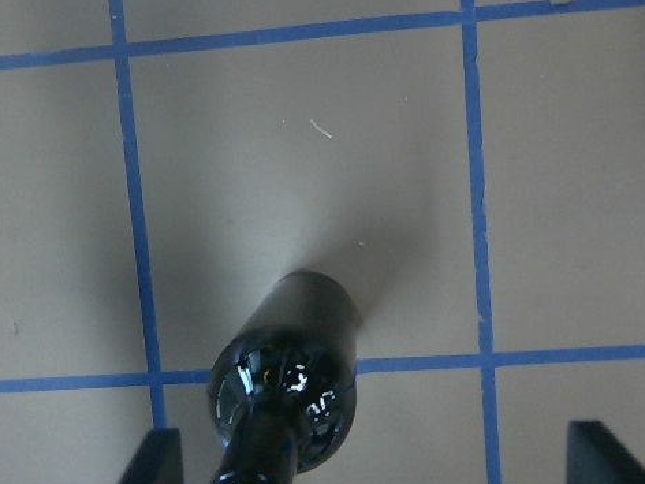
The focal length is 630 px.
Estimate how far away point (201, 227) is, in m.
0.451
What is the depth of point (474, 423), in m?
0.450
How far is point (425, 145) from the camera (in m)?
0.433
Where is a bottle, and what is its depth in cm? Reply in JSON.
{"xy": [282, 390], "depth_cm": 27.9}
